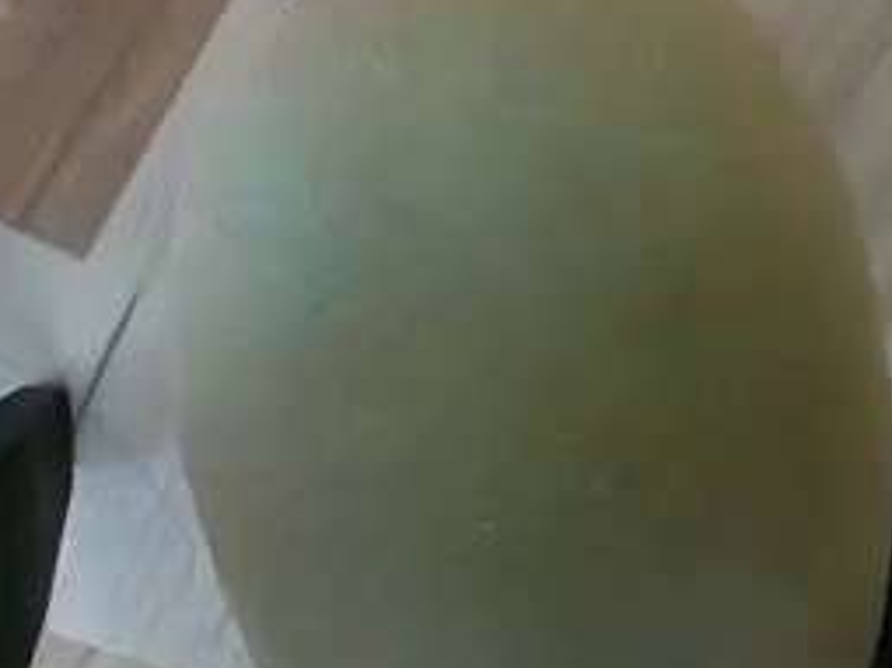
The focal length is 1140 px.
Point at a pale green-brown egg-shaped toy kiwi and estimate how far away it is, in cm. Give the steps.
Location: (533, 379)
Edges: (189, 484), (878, 311)
Span in pixels = √((878 − 189)² + (484 − 311)²) = 710 px
Real span ≈ 4.7 cm
Distance = focal length × real span / span in pixels = 1140 × 4.7 / 710 = 7.5 cm
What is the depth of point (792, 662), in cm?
7.4
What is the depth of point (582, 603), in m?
0.071
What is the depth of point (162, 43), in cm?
9.4
